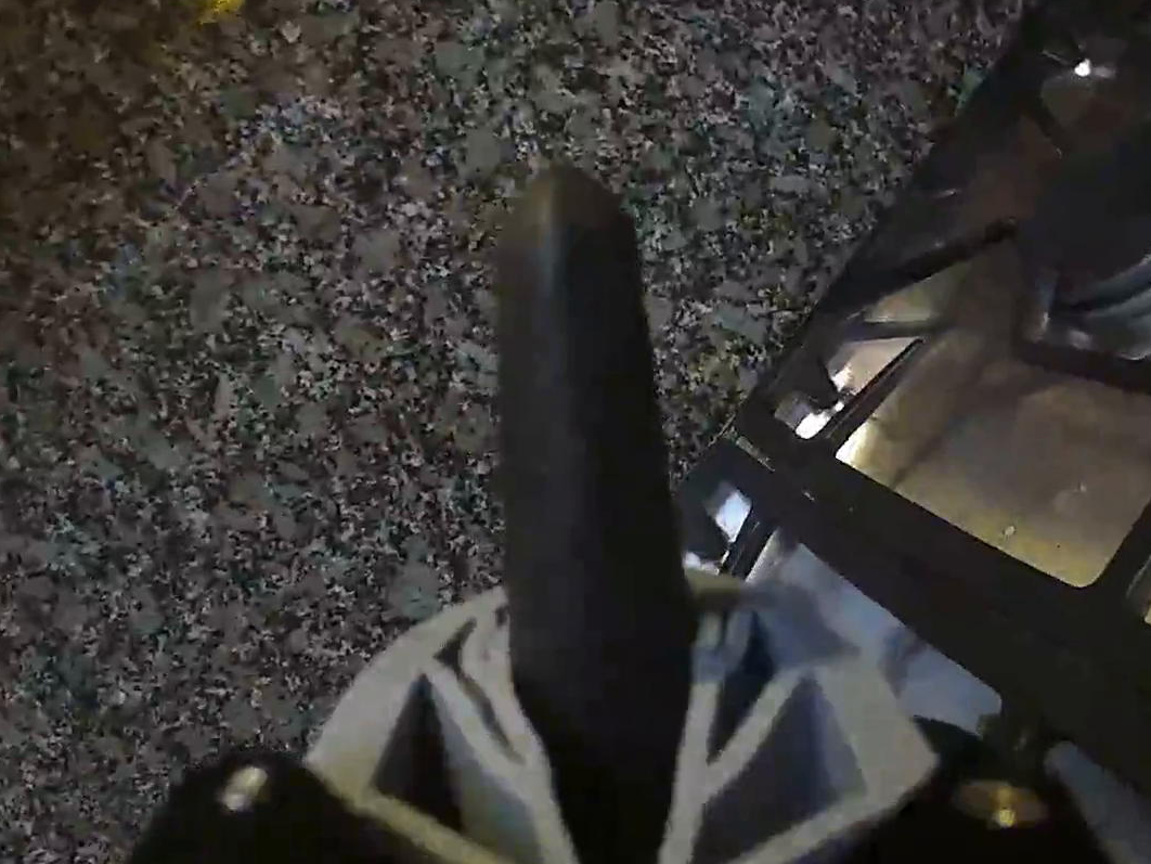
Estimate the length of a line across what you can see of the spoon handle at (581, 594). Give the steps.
Real span ≈ 1.8 cm
Opposite edges: (507, 601), (688, 586)
Apparent span = sqrt((688 - 507)^2 + (601 - 586)^2) = 182 px
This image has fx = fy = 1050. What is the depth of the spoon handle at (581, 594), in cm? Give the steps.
Distance from the camera = focal length * real span / apparent span = 1050 * 1.8 / 182 = 10.4 cm
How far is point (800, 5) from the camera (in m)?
0.54
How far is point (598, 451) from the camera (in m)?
0.11
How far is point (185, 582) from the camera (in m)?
0.48
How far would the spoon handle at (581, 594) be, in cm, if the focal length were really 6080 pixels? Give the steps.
Distance from the camera = focal length * real span / apparent span = 6080 * 1.8 / 182 = 60.1 cm
